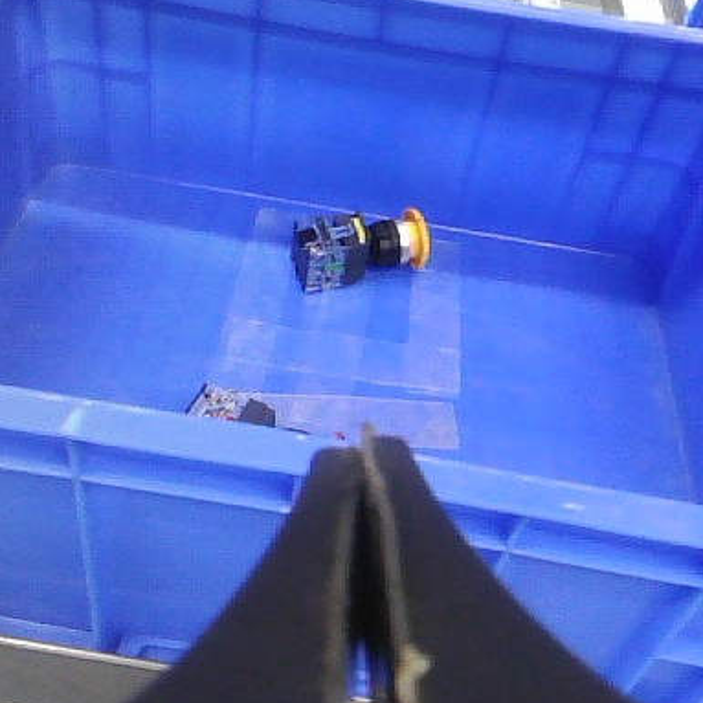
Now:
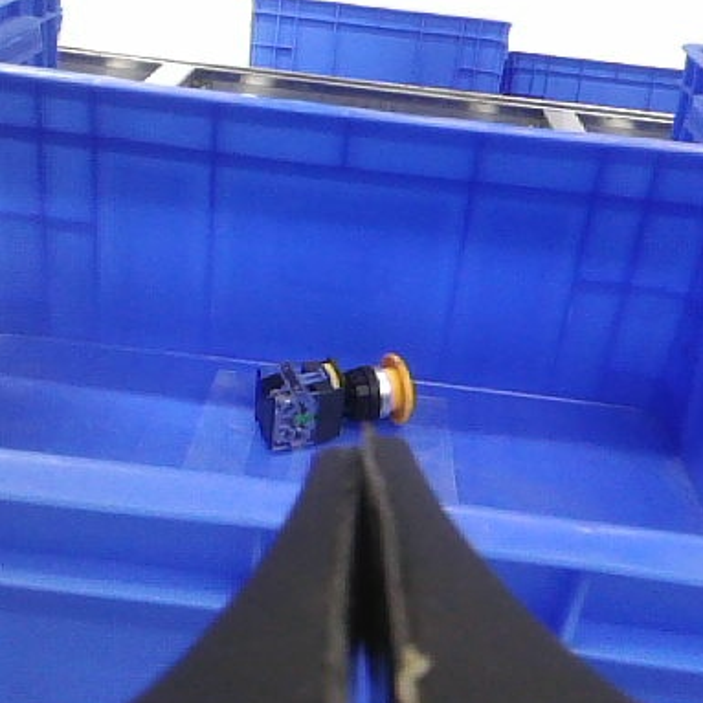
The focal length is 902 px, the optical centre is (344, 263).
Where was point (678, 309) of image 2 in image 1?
[676, 179]
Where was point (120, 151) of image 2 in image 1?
[170, 13]
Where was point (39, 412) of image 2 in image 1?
[106, 245]
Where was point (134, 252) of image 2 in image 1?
[184, 103]
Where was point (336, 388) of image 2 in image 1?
[362, 242]
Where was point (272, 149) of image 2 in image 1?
[313, 20]
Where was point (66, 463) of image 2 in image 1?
[163, 416]
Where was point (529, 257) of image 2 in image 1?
[546, 128]
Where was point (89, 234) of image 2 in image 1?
[143, 83]
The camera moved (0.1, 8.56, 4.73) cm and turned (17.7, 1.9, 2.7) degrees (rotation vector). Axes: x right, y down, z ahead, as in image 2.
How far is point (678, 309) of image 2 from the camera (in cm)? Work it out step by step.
In image 1: (676, 179)
Lens distortion: small
With the camera's turn undone = (676, 179) rotated by (-17.7, -1.9, -2.7) degrees = (650, 445)
Disparity in y = 445 − 309 = 136 px
Pixels from centre = 445 − 263 = 182 px
Depth = (focal length × move down − pixels from centre × move ahead) / disparity = (902 × 8.56 − 182 × 4.73) / 136 = (7721.12 − 860.86) / 136 = 6860.26 / 136 = 50.4 cm
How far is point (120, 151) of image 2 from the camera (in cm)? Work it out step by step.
In image 1: (170, 13)
Lens distortion: small
With the camera's turn undone = (170, 13) rotated by (-17.7, -1.9, -2.7) degrees = (140, 306)
Disparity in y = 306 − 151 = 155 px
Pixels from centre = 306 − 263 = 43 px
Depth = (focal length × move down − pixels from centre × move ahead) / disparity = (902 × 8.56 − 43 × 4.73) / 155 = (7721.12 − 203.39) / 155 = 7517.73 / 155 = 48.5 cm
